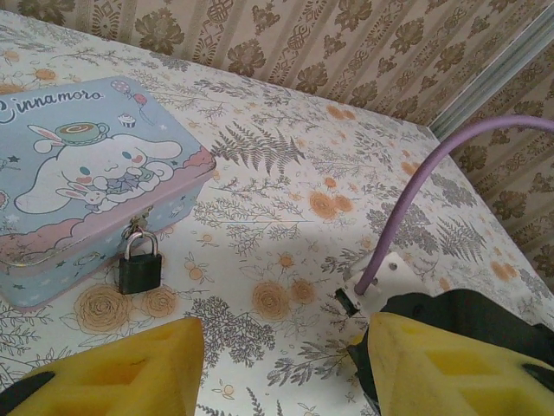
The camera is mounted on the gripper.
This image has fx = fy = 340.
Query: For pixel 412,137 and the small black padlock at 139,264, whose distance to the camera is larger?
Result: pixel 412,137
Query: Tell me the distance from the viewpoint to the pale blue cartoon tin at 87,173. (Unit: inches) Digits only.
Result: 9.3
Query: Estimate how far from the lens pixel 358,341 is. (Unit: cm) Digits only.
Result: 34.8
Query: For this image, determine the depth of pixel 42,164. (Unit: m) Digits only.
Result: 0.224
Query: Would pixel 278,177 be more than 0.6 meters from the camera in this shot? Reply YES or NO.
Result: NO
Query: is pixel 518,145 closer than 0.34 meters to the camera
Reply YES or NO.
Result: NO
